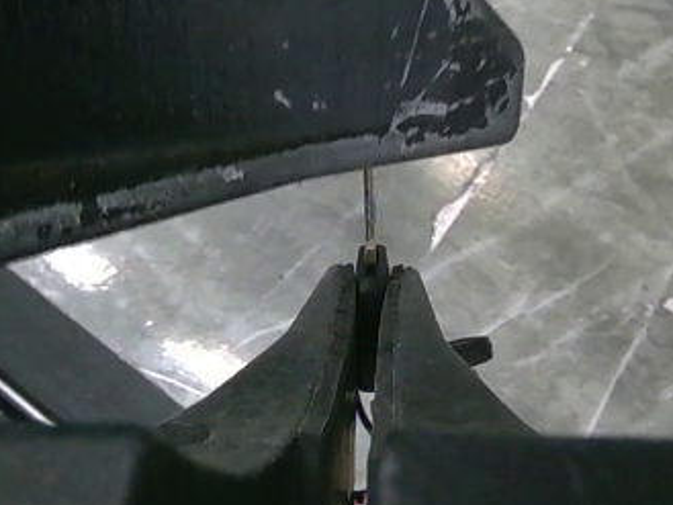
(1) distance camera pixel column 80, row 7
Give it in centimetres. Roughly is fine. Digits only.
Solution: 7
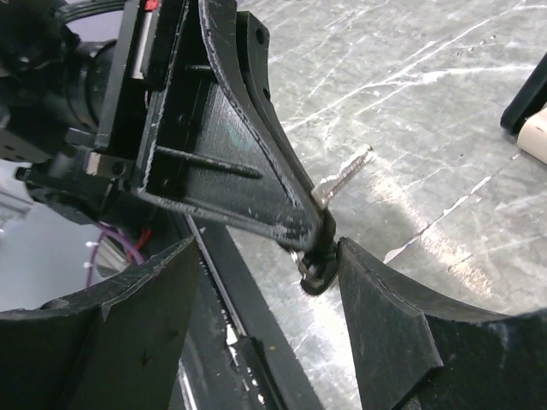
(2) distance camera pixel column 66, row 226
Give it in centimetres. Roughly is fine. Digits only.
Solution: 55
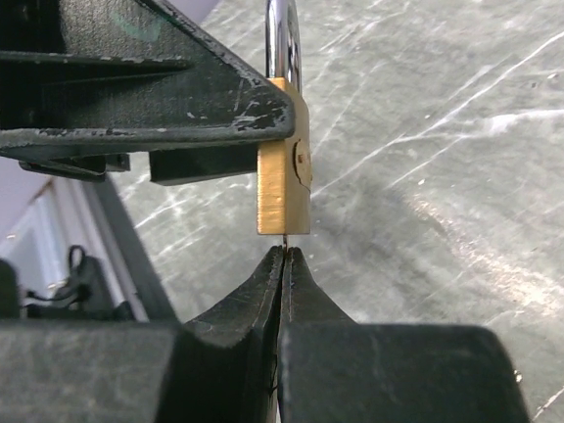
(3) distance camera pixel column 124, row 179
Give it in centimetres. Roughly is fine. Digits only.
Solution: 45
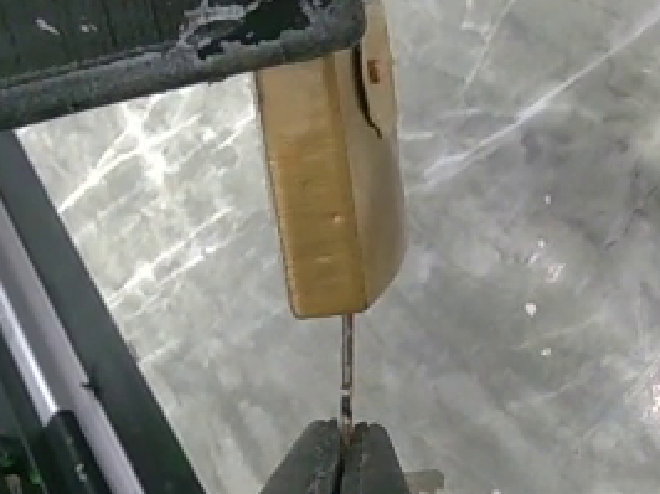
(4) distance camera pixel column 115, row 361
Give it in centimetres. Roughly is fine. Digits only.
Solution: 34
